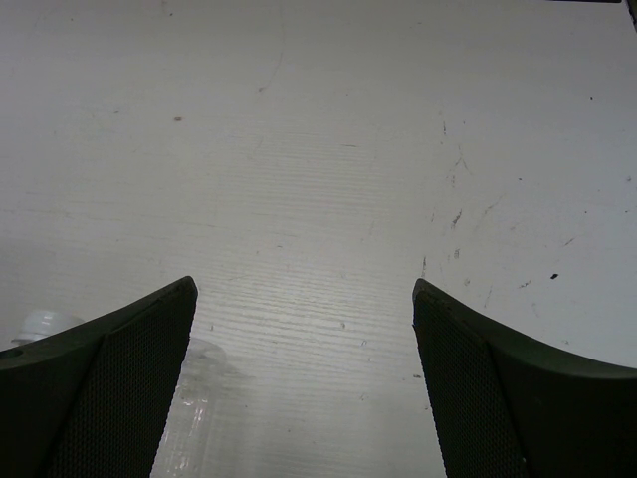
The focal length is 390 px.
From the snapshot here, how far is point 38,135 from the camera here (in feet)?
1.039

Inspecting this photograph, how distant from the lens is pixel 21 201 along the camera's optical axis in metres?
0.288

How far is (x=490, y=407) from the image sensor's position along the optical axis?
80 mm

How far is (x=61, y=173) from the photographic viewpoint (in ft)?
0.979

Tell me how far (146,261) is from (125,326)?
0.178 meters

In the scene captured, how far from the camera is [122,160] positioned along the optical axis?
30.2 cm

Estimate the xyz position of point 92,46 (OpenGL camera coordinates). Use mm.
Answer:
(-215, 188, -365)

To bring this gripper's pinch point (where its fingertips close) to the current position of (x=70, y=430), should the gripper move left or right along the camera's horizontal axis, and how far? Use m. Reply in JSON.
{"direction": "left", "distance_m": 0.043}

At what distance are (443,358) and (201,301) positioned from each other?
0.177 meters

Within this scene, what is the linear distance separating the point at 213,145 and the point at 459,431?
0.270 meters

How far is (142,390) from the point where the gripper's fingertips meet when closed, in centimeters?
6.5

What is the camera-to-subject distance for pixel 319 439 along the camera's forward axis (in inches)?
8.33

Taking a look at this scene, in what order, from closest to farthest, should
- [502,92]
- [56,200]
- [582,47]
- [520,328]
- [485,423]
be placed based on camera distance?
[485,423]
[520,328]
[56,200]
[502,92]
[582,47]

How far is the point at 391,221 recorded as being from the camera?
270 mm

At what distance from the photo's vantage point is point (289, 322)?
0.791ft

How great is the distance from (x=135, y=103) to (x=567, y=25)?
0.396m

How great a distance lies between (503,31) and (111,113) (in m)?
0.356

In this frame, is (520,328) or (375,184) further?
(375,184)

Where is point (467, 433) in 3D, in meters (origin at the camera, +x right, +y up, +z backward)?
(0.035, -0.045, -0.092)

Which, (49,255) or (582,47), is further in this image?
(582,47)

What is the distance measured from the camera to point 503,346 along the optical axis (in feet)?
0.273

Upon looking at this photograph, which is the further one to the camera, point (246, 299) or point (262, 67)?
point (262, 67)

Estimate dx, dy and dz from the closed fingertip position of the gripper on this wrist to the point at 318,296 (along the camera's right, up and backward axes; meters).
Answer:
(0.006, -0.016, -0.098)

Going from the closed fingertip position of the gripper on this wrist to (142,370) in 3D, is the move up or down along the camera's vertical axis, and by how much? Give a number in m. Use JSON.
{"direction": "down", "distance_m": 0.018}

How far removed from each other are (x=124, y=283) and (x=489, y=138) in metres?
0.284

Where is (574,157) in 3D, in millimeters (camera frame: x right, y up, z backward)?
(192, 65, -289)

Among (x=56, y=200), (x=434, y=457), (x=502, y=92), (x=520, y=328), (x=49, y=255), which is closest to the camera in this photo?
(x=434, y=457)
